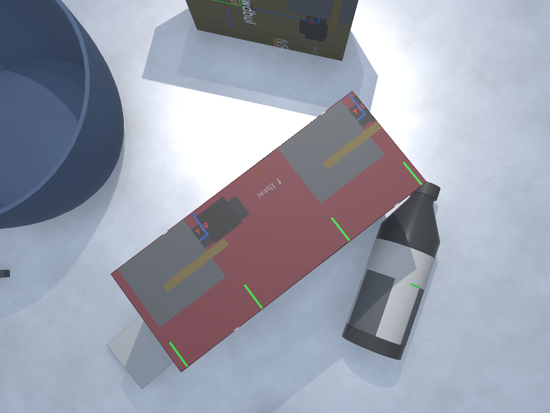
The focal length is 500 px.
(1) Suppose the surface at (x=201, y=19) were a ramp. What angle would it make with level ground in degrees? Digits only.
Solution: 90
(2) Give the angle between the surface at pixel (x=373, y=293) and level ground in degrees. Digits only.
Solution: 40
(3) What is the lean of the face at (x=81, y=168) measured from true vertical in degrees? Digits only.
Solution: 2
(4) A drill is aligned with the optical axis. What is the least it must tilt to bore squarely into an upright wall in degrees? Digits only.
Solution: 83
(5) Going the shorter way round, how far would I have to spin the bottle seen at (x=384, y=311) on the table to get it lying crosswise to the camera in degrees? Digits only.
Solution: 70
